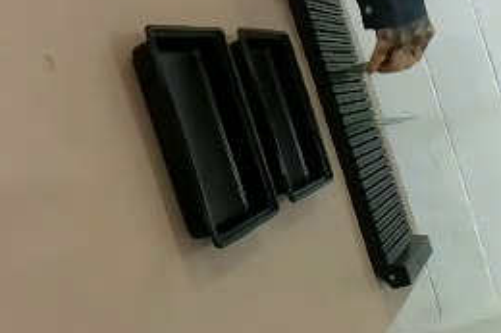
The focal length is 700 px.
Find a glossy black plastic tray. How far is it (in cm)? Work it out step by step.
Position in the image: (209, 203)
Edges: (172, 28), (239, 237)
Size in pixels = √((239 - 172)² + (237 - 28)²) = 219 px
Physical size ≈ 18.8 cm
Depth = focal length × physical size / size in pixels = 700 × 18.8 / 219 = 60.1 cm
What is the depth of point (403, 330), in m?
2.269
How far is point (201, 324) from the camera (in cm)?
54.5
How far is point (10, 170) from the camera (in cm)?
39.5
